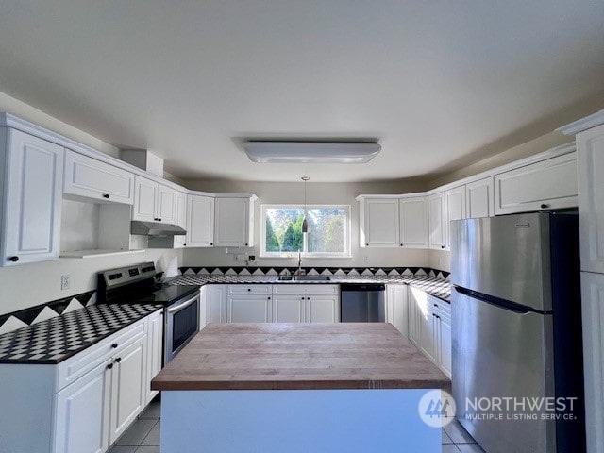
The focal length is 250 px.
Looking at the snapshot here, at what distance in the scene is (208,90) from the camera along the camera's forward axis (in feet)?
5.22

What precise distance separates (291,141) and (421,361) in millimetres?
1973

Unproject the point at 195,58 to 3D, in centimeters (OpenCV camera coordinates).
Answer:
(-55, -87, 131)

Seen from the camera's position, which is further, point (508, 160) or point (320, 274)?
point (320, 274)

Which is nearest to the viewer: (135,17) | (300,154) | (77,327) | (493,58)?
(135,17)

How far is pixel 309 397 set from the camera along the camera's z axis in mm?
1153

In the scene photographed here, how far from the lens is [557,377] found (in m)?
1.44

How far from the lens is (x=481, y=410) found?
1873mm

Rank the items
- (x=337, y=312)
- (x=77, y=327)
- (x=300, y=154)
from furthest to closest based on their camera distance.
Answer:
(x=337, y=312) > (x=300, y=154) > (x=77, y=327)

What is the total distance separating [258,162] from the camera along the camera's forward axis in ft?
9.22

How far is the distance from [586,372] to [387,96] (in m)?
1.91

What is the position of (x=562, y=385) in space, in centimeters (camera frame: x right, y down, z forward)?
(148, 90, 143)

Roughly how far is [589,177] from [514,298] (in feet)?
2.56

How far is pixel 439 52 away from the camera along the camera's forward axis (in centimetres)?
126

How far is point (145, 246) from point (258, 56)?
227 cm

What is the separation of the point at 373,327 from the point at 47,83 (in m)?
2.60

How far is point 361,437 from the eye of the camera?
1.15 meters

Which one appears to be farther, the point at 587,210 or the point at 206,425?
the point at 587,210

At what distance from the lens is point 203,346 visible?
143cm

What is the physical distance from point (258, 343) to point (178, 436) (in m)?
0.52

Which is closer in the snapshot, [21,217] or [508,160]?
[21,217]

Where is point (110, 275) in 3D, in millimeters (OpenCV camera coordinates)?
(-1808, 460, 2400)

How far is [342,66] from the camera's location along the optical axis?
1.37 m
